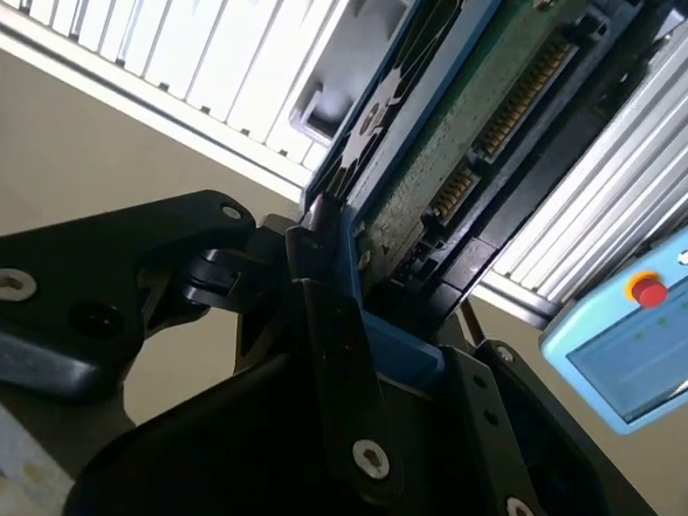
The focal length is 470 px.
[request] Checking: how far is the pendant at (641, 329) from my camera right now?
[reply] I'd estimate 509 mm.
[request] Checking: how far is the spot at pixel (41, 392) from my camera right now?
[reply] I'd estimate 63 mm.
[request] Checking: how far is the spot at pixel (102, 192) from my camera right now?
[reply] I'd estimate 1325 mm.
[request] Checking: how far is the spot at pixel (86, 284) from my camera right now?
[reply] I'd estimate 73 mm.
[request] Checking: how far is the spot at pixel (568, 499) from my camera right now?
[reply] I'd estimate 93 mm.
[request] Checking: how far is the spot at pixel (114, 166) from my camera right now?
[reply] I'd estimate 1285 mm.
